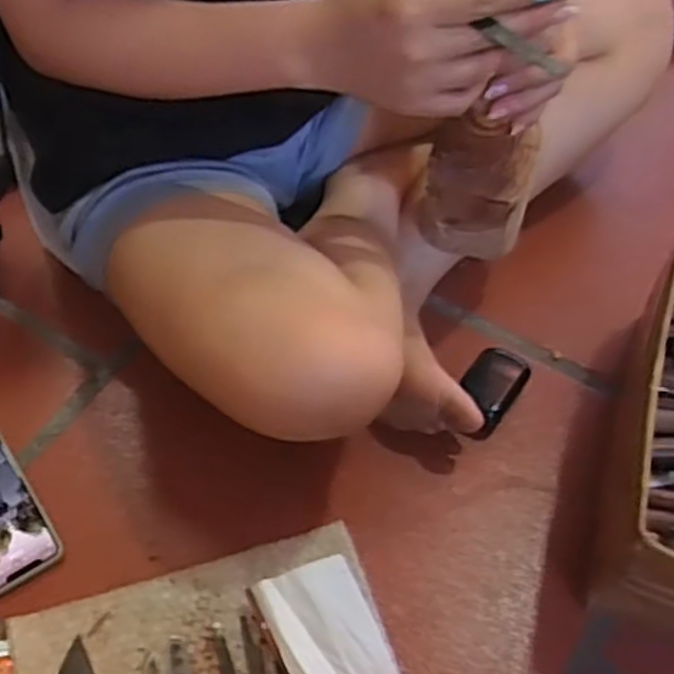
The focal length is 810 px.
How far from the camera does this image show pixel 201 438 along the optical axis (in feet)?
2.483

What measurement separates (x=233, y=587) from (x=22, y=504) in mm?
210

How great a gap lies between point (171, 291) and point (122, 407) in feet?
0.678

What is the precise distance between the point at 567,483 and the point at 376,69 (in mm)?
387

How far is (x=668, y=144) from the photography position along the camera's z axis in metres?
0.991

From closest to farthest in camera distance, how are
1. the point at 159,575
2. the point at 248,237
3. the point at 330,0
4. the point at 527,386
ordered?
the point at 330,0 < the point at 248,237 < the point at 159,575 < the point at 527,386

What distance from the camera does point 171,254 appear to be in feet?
2.052

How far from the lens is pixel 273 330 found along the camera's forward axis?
1.835ft

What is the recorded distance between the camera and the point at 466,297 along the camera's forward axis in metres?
0.849

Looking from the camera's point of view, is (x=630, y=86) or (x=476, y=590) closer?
(x=476, y=590)

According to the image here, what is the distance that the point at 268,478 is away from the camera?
0.728 m

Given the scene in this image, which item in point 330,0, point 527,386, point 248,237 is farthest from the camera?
point 527,386

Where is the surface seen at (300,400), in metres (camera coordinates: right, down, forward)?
(-0.025, 0.044, 0.549)

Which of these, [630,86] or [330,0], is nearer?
[330,0]

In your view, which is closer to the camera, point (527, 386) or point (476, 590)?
point (476, 590)

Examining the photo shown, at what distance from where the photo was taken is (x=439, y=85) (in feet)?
1.790

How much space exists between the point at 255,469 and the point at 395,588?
165 mm

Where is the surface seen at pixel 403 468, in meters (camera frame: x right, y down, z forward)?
(0.060, 0.120, 0.739)

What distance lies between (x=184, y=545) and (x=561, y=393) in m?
0.377

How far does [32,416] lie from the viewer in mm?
766

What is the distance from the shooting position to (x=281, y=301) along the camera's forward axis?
1.857ft

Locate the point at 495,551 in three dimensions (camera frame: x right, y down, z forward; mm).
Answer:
(136, 186, 701)

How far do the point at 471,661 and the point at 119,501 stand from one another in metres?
0.336
